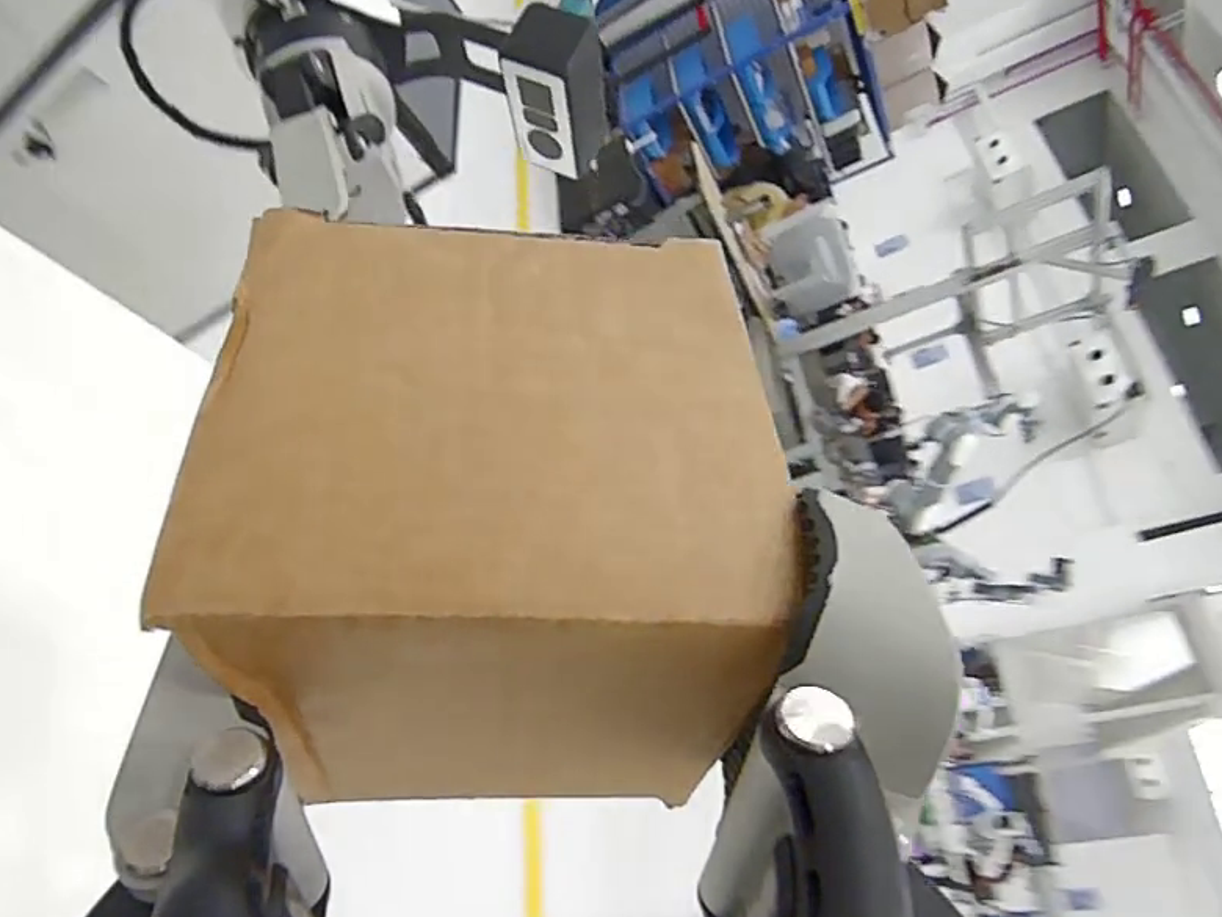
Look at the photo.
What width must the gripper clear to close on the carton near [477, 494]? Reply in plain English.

To fit around the carton near [477, 494], the fingers should spread 7.9 cm.

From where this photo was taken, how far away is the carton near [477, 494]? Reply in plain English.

Along the camera's viewing axis, the carton near [477, 494] is 9.6 cm out.

